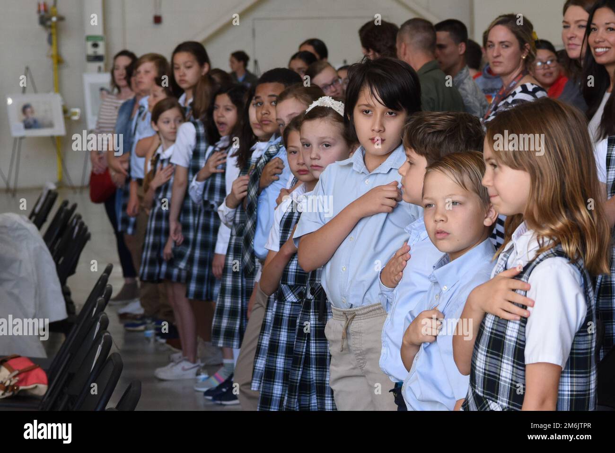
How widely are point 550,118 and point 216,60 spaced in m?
10.1

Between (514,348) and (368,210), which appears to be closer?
(514,348)

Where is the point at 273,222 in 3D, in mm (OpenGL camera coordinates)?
(-124, 14, -2650)

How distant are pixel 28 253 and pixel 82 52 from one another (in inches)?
336

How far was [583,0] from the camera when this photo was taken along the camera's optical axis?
3.02 m

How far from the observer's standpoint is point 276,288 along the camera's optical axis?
2328mm

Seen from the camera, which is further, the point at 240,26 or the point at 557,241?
the point at 240,26

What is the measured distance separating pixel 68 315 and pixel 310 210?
2.10 m

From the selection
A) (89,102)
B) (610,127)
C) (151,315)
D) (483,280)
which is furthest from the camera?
(89,102)

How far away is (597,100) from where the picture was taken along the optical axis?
245 centimetres

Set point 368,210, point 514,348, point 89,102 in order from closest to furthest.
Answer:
1. point 514,348
2. point 368,210
3. point 89,102

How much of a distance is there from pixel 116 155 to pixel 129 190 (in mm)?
278

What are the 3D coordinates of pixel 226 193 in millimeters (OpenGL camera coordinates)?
(-377, 152, -3410)

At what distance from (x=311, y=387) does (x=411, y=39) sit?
6.36ft

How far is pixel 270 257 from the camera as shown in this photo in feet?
7.77

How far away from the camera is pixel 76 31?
10.9 m

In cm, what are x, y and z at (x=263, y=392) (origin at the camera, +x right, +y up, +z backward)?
(-14, -53, -233)

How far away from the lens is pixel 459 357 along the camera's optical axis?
138 cm

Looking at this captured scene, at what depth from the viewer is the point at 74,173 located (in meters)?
11.3

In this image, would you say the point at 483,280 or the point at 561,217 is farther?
the point at 483,280

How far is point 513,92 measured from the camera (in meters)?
2.88

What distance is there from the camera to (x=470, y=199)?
1480 millimetres

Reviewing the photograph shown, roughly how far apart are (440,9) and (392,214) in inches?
381
